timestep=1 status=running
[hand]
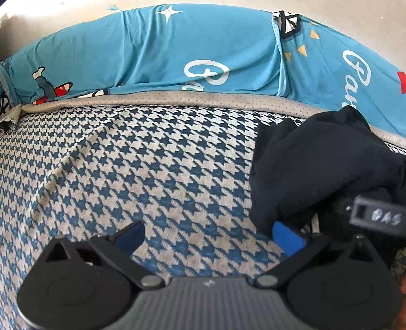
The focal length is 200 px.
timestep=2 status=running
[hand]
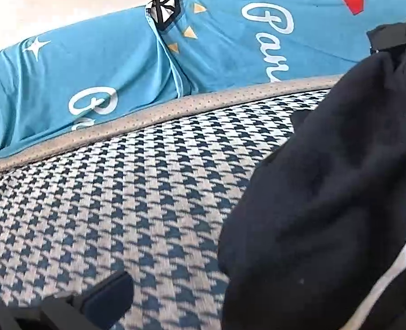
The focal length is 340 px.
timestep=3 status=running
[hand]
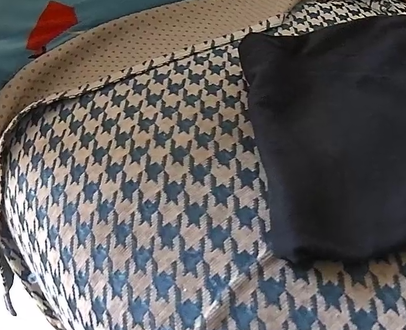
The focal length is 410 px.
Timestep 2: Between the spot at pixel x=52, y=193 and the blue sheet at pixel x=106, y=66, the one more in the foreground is the spot at pixel x=52, y=193.
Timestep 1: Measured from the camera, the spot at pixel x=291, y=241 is 10 cm away.
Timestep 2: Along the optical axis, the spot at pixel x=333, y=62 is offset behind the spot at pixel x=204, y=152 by 16 cm.
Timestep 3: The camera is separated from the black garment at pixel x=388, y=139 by 26 cm.
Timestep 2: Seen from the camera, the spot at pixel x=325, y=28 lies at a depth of 50 cm.
